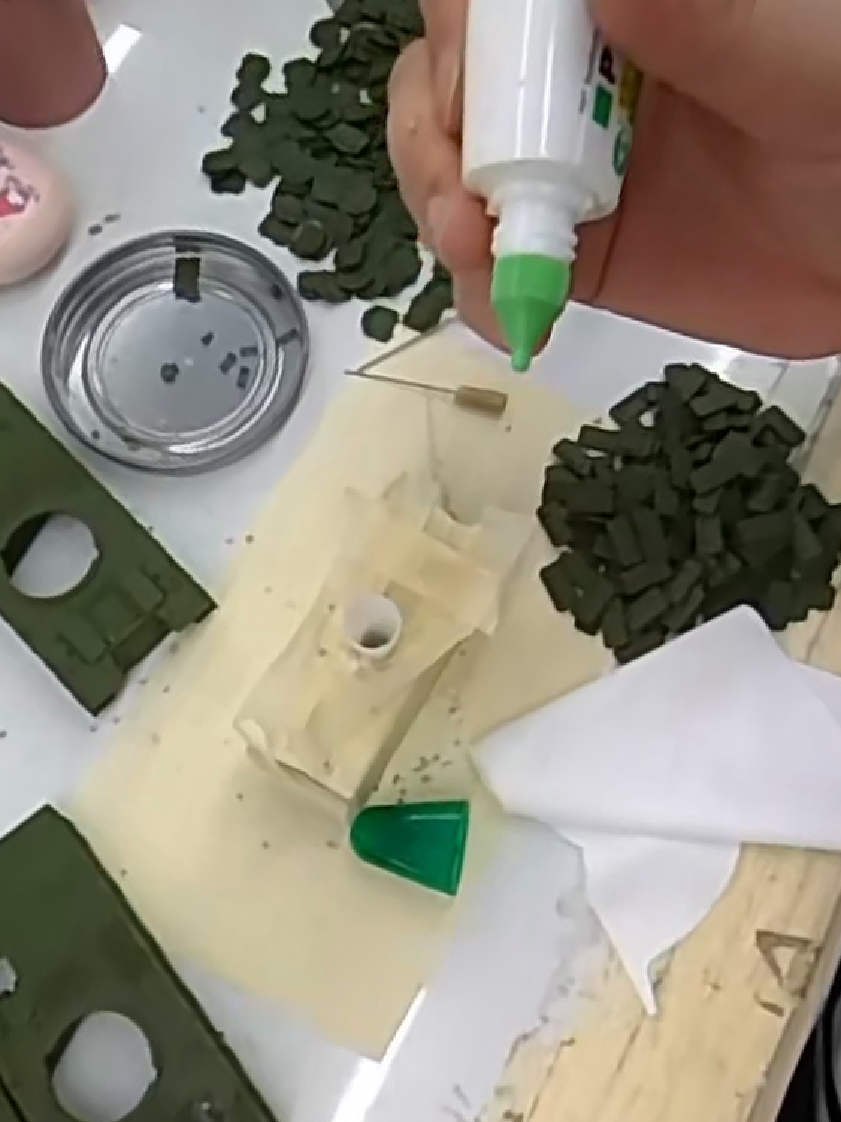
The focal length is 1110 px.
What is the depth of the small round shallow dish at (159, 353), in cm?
34.5
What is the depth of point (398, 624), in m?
0.28
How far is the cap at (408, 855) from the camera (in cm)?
29.7
